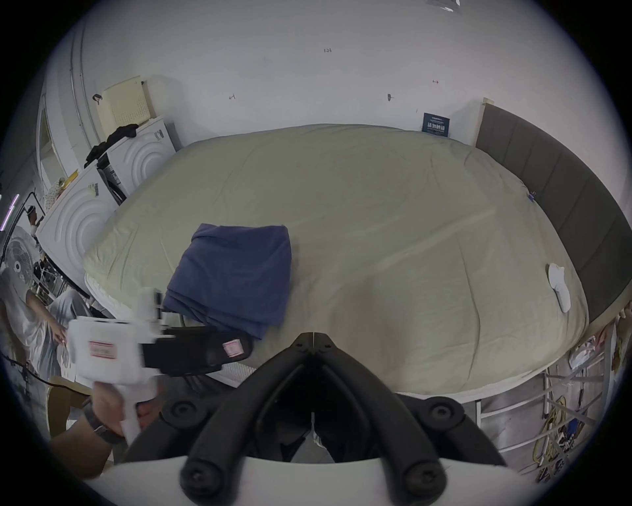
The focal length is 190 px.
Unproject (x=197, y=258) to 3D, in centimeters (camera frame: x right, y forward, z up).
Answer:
(-18.7, 25.6, -0.7)

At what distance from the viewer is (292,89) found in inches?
32.08

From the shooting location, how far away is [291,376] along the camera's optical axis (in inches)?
2.64

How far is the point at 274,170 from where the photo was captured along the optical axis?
1.748 feet

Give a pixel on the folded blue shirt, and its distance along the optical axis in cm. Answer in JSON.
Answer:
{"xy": [237, 272], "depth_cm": 25.8}

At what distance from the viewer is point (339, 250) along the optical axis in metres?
0.325

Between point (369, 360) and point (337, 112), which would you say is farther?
point (337, 112)

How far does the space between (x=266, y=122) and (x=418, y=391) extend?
1.397 metres

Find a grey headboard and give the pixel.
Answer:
(561, 192)

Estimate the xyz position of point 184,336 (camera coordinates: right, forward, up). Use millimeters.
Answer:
(-121, 134, -76)

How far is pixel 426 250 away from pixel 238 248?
326mm

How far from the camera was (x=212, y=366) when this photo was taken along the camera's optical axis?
143 millimetres

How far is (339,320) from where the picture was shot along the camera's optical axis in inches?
9.86

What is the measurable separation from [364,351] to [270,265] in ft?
0.582

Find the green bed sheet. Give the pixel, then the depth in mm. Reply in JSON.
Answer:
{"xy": [392, 239], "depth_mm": 330}

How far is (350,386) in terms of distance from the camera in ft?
0.193

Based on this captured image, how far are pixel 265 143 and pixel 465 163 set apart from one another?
2.806 ft

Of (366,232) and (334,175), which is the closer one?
(366,232)

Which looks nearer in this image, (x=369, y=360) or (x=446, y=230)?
(x=369, y=360)

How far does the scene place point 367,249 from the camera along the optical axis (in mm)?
321
